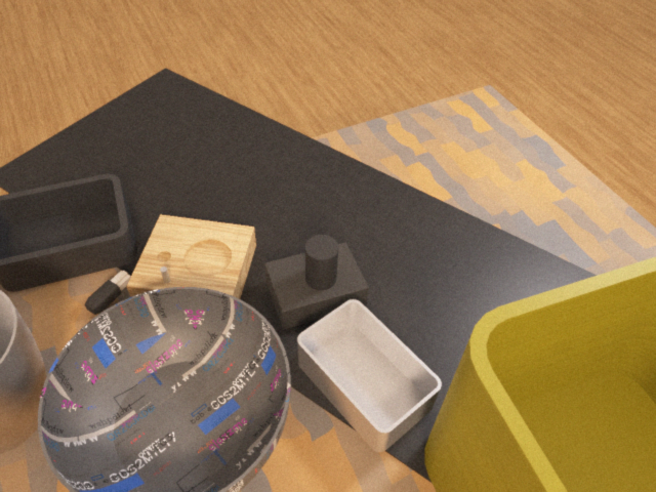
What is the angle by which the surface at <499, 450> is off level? 90 deg.
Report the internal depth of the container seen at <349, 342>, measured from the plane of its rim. 1.3 in.
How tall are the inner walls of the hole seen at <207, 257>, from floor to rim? 0.2 in.
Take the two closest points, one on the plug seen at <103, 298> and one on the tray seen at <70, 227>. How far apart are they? 0.5 in.
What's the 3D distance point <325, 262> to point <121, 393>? 7.4 in.
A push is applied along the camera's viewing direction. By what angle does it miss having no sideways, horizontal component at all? 40 deg.
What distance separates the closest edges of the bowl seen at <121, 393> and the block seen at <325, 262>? 1.2 in.
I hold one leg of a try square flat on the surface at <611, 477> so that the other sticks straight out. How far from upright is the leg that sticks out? 0 deg.
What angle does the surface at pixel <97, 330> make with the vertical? 5 deg.
